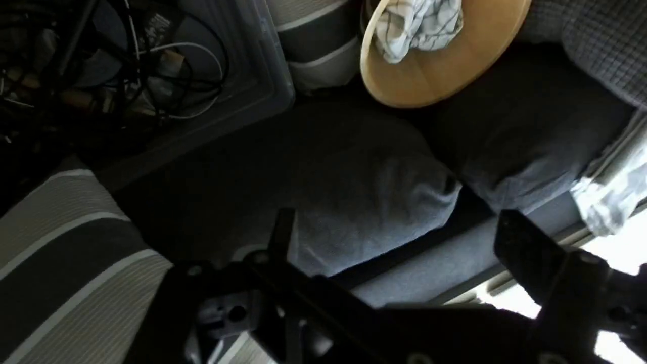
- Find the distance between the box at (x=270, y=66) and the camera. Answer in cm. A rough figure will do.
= 67
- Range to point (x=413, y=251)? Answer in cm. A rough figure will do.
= 59
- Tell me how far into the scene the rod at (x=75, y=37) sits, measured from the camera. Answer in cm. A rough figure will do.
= 54
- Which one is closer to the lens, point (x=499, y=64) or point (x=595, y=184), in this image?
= point (x=595, y=184)
